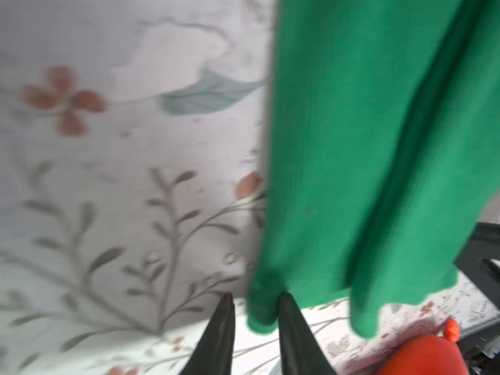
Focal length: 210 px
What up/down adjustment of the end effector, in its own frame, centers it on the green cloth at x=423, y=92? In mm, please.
Up 82 mm
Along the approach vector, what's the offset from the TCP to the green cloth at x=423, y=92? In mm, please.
17 mm
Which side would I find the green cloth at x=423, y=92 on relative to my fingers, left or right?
Right
